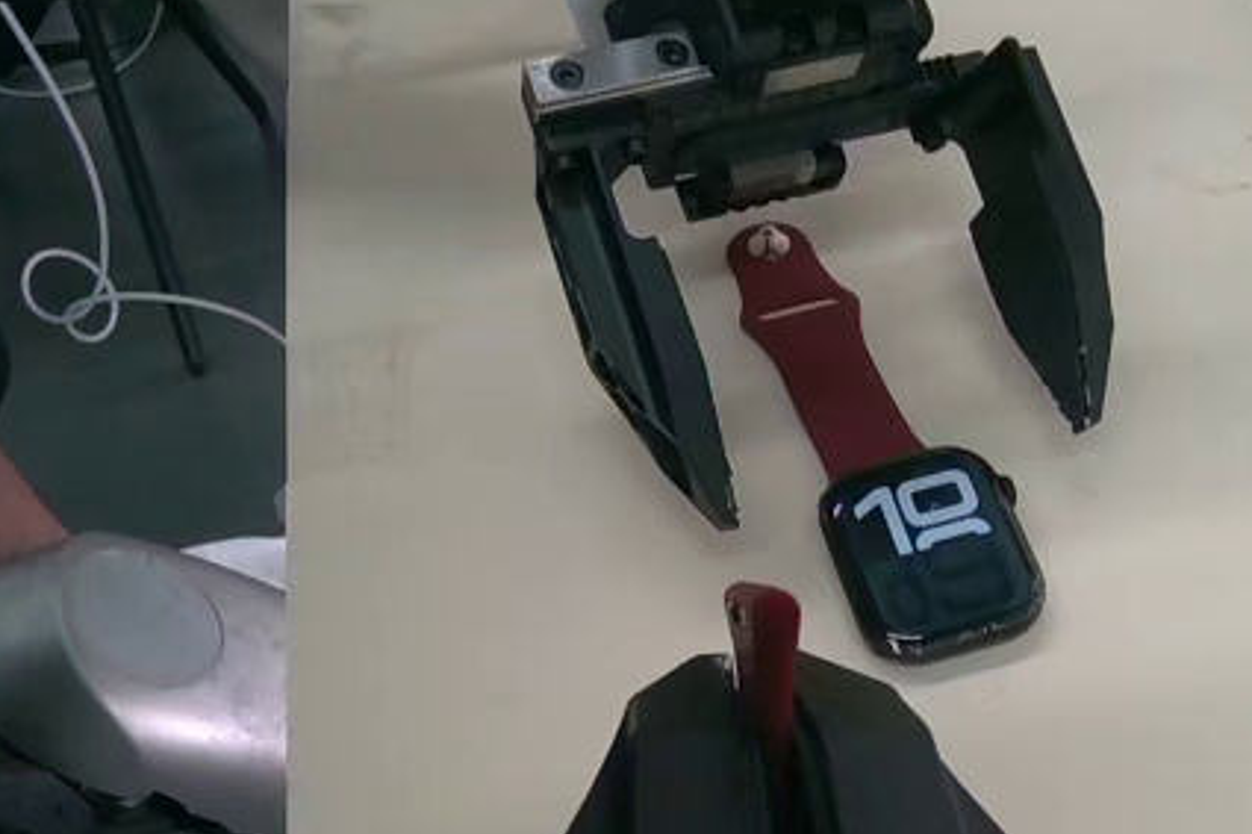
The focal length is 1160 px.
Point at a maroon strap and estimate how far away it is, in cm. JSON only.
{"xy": [799, 316], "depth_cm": 26.3}
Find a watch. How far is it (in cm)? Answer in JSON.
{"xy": [926, 537], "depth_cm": 21.7}
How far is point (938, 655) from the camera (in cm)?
21.5
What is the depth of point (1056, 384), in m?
0.232
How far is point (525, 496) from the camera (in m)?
0.256
